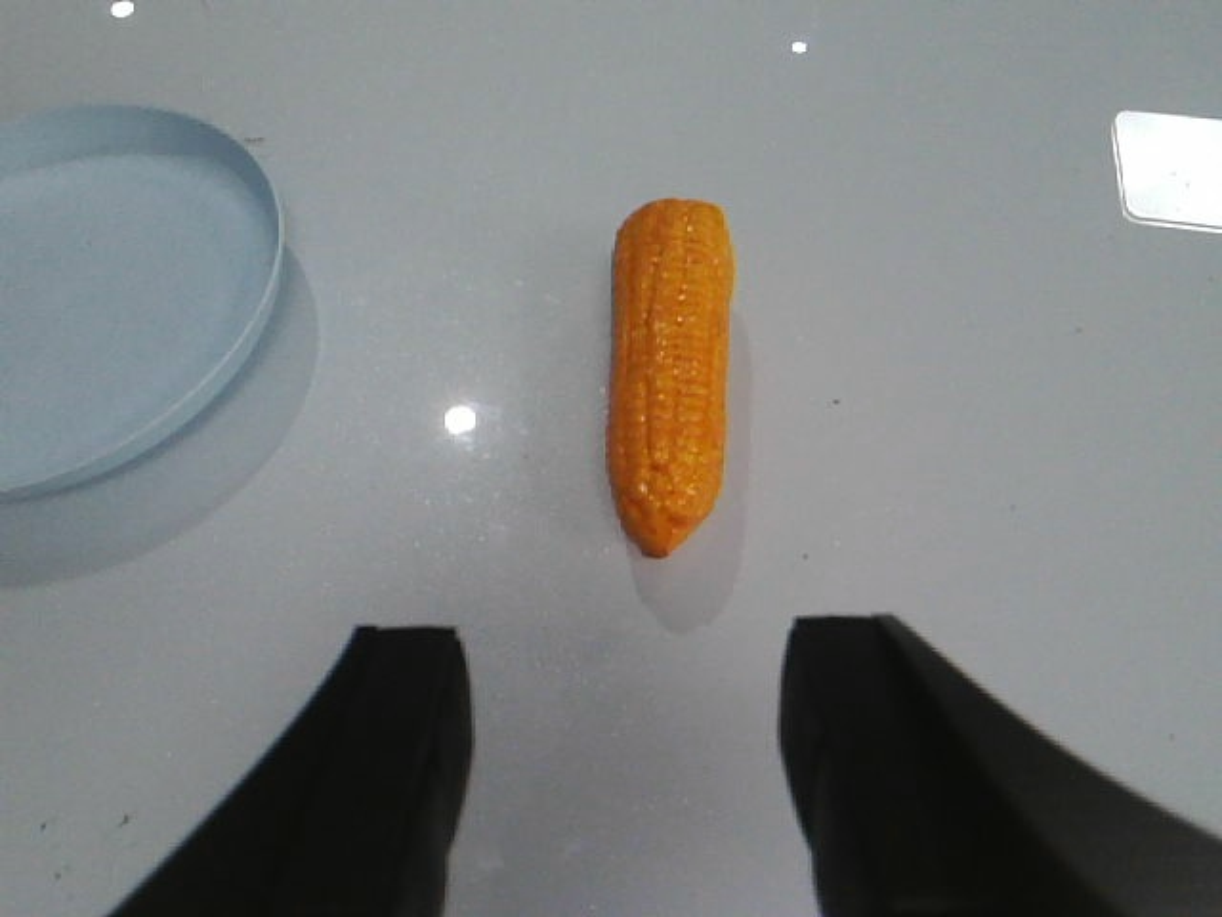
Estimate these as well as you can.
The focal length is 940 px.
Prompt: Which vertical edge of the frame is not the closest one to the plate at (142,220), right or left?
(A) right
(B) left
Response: (A) right

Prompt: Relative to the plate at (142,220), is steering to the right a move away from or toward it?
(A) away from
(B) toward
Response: (A) away from

